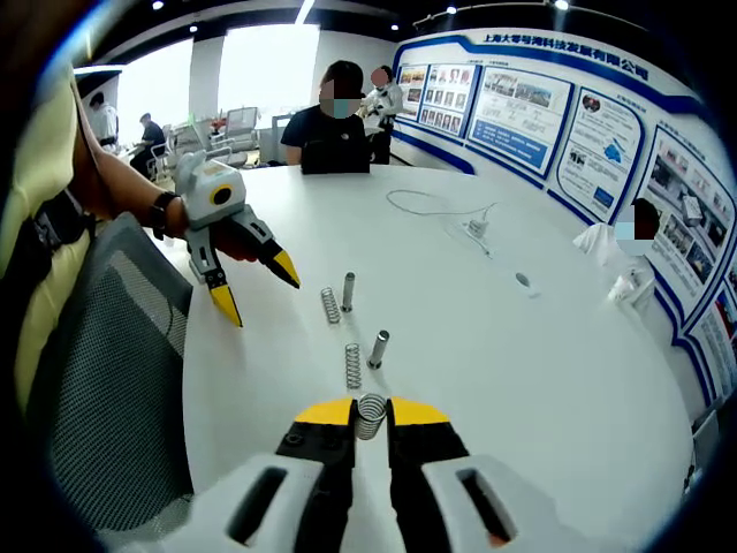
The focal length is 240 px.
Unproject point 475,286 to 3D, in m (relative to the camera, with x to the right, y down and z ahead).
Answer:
(0.178, 0.002, 0.397)

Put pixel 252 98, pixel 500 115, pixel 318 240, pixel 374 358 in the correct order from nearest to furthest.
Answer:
1. pixel 374 358
2. pixel 318 240
3. pixel 500 115
4. pixel 252 98

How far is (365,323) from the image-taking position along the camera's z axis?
30.6cm

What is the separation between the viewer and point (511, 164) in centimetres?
195.5

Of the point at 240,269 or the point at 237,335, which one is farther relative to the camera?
the point at 240,269

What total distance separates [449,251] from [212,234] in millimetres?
412

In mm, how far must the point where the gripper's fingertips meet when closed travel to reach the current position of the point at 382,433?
118

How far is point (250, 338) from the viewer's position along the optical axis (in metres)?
0.26

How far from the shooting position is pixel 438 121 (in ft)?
9.09

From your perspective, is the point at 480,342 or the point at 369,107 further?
the point at 369,107

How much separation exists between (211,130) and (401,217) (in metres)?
4.18

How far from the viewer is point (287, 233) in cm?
43.2

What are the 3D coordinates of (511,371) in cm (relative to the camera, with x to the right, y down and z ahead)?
(19.0, 11.8, 27.7)

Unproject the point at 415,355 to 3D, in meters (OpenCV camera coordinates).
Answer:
(0.051, 0.085, 0.281)

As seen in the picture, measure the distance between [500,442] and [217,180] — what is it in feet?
1.36

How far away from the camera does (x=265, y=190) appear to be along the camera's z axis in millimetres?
573

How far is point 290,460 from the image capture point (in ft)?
0.17

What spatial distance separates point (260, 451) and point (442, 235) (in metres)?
0.50

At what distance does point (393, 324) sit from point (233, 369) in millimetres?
205

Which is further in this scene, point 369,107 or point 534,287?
point 369,107

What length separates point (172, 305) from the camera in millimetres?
263

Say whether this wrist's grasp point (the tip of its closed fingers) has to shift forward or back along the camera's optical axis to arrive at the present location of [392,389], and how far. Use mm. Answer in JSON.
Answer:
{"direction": "forward", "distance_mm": 118}

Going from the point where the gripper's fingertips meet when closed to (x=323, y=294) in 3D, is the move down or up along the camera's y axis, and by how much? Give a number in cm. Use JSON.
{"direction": "up", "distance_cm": 5.0}

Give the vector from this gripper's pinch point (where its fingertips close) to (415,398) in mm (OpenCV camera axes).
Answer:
(42, 60, 113)

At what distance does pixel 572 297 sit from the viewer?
1.422 feet

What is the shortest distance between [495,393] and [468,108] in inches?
124.82

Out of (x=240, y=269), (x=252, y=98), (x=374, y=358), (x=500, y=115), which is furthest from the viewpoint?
(x=252, y=98)
